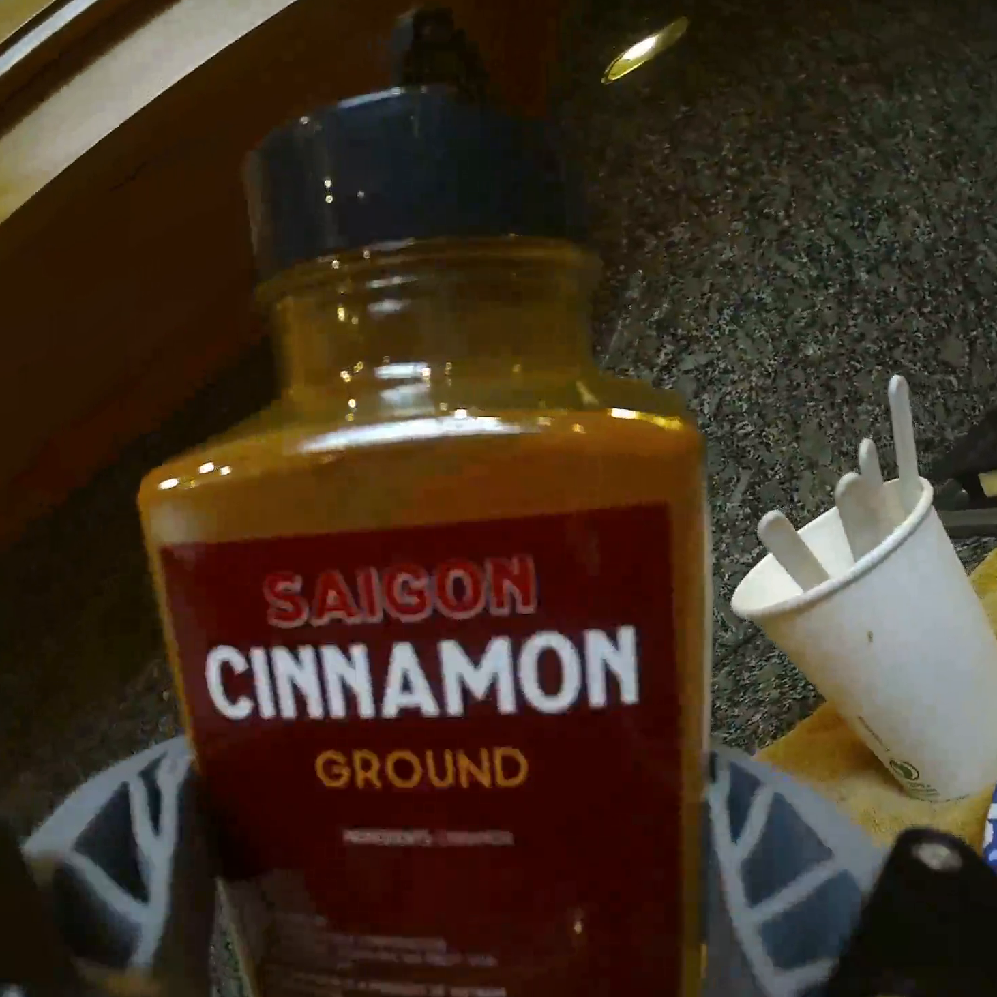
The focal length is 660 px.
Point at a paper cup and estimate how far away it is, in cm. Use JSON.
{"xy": [896, 639], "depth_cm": 21.1}
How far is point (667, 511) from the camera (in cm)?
7.7
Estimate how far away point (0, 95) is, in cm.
27.6
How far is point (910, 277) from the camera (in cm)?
55.1
